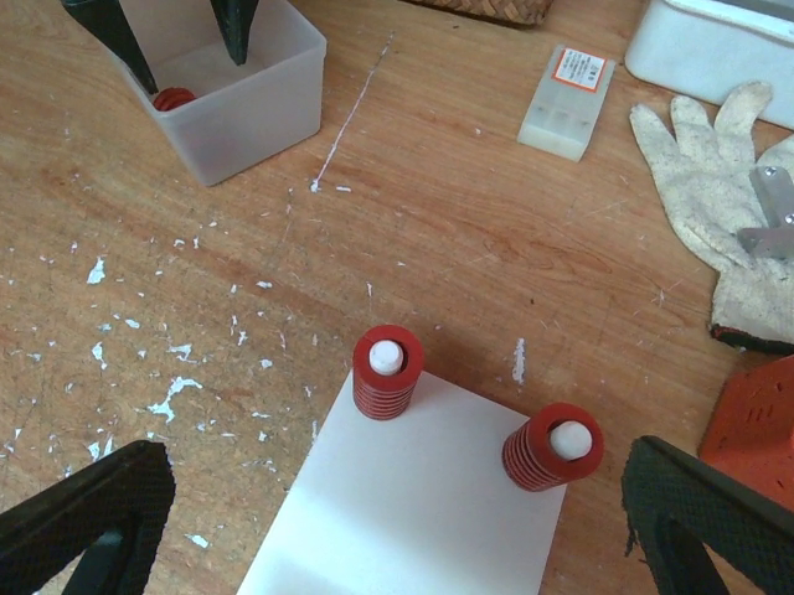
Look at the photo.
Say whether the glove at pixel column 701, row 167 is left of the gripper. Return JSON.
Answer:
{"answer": false}
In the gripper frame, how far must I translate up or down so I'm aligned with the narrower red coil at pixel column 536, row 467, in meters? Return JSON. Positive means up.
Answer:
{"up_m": -0.077}
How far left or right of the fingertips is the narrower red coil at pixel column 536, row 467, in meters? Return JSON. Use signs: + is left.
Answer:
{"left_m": -0.056}
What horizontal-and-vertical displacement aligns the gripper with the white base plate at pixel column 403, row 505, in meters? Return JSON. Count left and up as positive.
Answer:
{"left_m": -0.003, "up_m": -0.115}
